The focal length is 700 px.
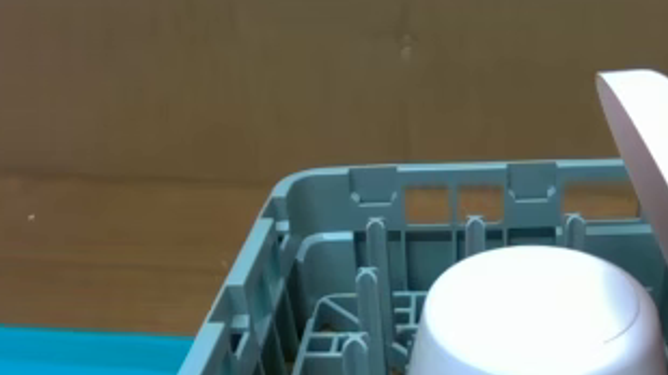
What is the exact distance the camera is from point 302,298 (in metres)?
0.420

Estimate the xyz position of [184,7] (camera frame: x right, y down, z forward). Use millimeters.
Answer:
(-130, -159, 644)

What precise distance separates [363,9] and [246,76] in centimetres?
12.7

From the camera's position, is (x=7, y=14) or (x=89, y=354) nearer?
(x=89, y=354)

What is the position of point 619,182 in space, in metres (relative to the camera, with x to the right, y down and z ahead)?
(0.172, -0.003, 0.404)

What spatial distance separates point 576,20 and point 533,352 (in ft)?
1.224

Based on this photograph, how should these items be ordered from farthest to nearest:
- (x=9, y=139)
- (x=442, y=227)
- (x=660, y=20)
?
(x=9, y=139) → (x=660, y=20) → (x=442, y=227)

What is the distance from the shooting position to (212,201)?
2.199ft

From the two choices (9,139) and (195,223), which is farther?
(9,139)

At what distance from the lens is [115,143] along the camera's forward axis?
723 millimetres

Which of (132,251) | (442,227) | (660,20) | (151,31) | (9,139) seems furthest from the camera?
(9,139)

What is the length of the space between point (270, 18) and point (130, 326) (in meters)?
0.291

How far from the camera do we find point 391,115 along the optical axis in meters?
0.626

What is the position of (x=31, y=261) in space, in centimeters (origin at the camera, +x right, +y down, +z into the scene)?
(-24.1, 6.0, 59.0)

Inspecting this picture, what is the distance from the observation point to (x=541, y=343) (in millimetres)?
257

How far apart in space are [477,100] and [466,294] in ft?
1.098

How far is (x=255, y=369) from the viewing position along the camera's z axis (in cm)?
32.4

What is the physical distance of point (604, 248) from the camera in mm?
400

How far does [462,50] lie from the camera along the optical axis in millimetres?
584

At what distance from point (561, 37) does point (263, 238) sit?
13.16 inches

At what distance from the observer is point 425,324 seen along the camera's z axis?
0.941 ft

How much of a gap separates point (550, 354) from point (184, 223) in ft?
1.418
